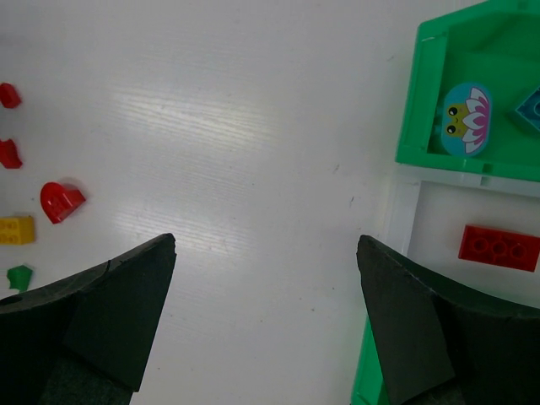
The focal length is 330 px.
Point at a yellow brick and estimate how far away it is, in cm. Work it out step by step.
Pixel: (15, 228)
Edges: (17, 217), (17, 244)
Apparent size = 244 - 217 = 27 px
Physical size: about 3.2 cm
Depth = focal length * physical size / apparent size = 330 * 3.2 / 27 = 39.1 cm
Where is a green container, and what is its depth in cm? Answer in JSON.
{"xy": [484, 44], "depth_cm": 27.7}
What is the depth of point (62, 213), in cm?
37.4
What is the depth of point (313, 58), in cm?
32.5
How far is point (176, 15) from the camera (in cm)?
34.1
